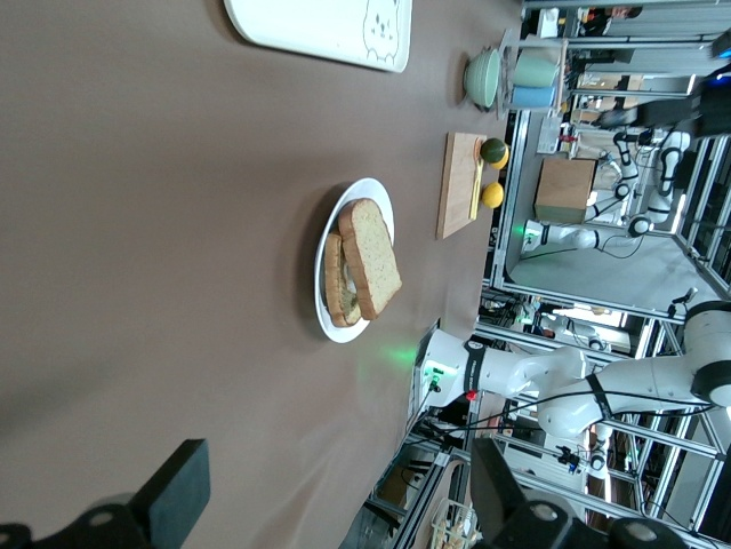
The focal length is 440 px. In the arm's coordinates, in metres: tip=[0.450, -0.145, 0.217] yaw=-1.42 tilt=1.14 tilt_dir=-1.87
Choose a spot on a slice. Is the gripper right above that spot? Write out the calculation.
Slice: pixel (367, 240)
Spot straight below the gripper: (5, 312)
Offset right in the picture ≈ 0.353 m
Offset up in the picture ≈ -0.086 m (measured parallel to the ground, though from here the point appears above the landing spot)
Picture right, in the arm's axes = (cos(yaw), sin(yaw)) = (cos(-1.42), sin(-1.42)) = (0.150, -0.989)
Picture up, in the arm's axes = (-sin(yaw), cos(yaw)) = (0.989, 0.150)
Move = offset right · picture right + offset up · picture up = 0.353 · (0.150, -0.989) + (-0.086) · (0.989, 0.150) = (-0.032, -0.362) m
Goal = tip + move = (0.450, -0.145) + (-0.032, -0.362) = (0.418, -0.507) m
Distance to move = √((-0.032)² + (-0.362)²) = 0.363 m
Lined up (within 0.02 m)? 0.363 ≥ 0.02, so no
